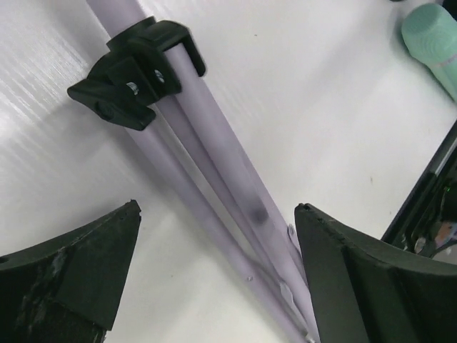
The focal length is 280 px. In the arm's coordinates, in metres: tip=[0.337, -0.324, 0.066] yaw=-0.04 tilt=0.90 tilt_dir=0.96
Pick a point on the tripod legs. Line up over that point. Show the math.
Tripod legs: at (235, 186)
Spot straight below the gripper: (194, 199)
Offset right in the image ≈ 0.006 m
Offset up in the image ≈ 0.013 m
Image right, in the arm's axes = (cos(yaw), sin(yaw)) = (cos(-0.04), sin(-0.04)) = (0.999, -0.040)
Image up, in the arm's axes = (-sin(yaw), cos(yaw)) = (0.040, 0.999)
Move = offset right * image right + offset up * image up = 0.006 * (0.999, -0.040) + 0.013 * (0.040, 0.999) = (0.007, 0.013) m
Goal = tip + move = (0.337, -0.324) + (0.007, 0.013) = (0.344, -0.311) m
Length of the move = sqrt(0.007^2 + 0.013^2) = 0.015 m
Lined up already (within 0.02 m)? 0.015 < 0.02, so yes
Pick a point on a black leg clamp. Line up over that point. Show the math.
Black leg clamp: at (136, 71)
Spot straight below the gripper: (194, 199)
Offset right in the image ≈ -0.042 m
Offset up in the image ≈ 0.064 m
Image right, in the arm's axes = (cos(yaw), sin(yaw)) = (cos(-0.04), sin(-0.04)) = (0.999, -0.040)
Image up, in the arm's axes = (-sin(yaw), cos(yaw)) = (0.040, 0.999)
Move = offset right * image right + offset up * image up = -0.042 * (0.999, -0.040) + 0.064 * (0.040, 0.999) = (-0.039, 0.066) m
Goal = tip + move = (0.337, -0.324) + (-0.039, 0.066) = (0.298, -0.258) m
Length of the move = sqrt((-0.039)^2 + 0.066^2) = 0.077 m
Lined up already (within 0.02 m)? 0.077 >= 0.02, so no
